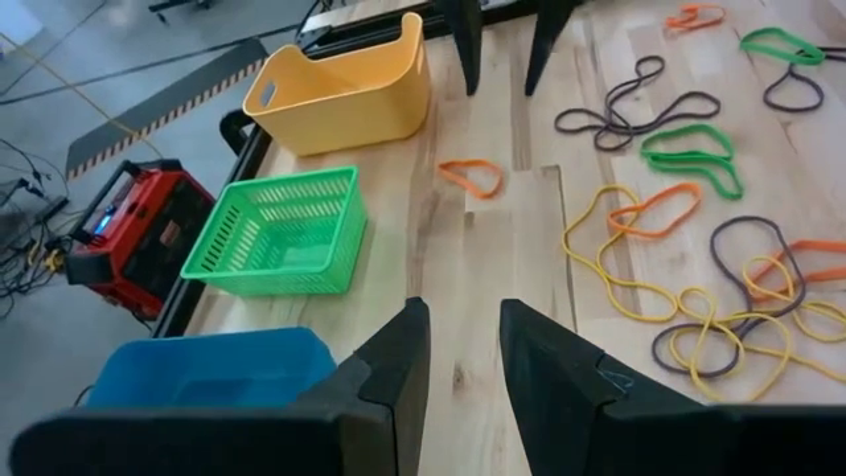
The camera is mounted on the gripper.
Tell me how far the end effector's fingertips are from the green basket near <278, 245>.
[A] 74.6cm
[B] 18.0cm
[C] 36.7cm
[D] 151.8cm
[C] 36.7cm
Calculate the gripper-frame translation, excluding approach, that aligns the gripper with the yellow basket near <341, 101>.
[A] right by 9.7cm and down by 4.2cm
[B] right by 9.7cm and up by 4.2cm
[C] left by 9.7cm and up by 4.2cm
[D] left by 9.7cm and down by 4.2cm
[C] left by 9.7cm and up by 4.2cm
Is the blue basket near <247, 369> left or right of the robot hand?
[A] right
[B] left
[B] left
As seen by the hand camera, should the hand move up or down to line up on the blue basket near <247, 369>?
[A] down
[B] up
[A] down
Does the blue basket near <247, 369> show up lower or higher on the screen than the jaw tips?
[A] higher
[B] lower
[B] lower
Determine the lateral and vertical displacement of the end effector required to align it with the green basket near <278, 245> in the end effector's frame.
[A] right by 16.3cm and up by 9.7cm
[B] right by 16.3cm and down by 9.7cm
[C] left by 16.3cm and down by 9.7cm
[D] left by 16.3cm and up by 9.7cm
[C] left by 16.3cm and down by 9.7cm
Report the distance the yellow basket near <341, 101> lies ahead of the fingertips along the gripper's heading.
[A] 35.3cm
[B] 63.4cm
[A] 35.3cm
